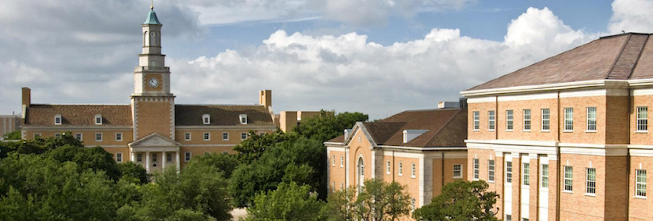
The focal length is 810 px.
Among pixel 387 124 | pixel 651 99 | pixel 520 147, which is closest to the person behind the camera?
pixel 651 99

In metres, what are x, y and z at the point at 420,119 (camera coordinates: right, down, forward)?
(7.42, 0.74, 64.06)

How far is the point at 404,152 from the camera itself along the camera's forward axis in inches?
2297

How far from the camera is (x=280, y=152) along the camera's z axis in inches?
3066

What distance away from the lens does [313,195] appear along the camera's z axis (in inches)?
2061

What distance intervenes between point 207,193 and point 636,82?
2805 centimetres

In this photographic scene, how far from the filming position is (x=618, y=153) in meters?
39.7

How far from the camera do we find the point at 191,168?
5538 cm

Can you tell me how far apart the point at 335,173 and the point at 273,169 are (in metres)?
5.83

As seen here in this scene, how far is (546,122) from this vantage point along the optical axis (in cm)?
4412

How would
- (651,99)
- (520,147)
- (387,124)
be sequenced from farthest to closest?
1. (387,124)
2. (520,147)
3. (651,99)

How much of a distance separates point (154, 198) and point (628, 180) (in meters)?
28.9

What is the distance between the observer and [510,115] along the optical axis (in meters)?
47.5

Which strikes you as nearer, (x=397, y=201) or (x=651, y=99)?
(x=651, y=99)

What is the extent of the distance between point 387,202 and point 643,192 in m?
16.6

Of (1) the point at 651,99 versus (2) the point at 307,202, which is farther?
(2) the point at 307,202

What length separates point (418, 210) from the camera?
4222 centimetres

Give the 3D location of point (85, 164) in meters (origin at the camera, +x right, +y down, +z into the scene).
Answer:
(-23.08, 5.21, 77.88)

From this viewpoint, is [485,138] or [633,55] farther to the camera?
[485,138]

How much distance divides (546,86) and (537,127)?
2.66 metres

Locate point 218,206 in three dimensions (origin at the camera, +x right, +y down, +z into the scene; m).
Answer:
(-7.29, 6.56, 55.06)

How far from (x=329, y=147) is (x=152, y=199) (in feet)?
86.1

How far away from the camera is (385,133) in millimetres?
63812
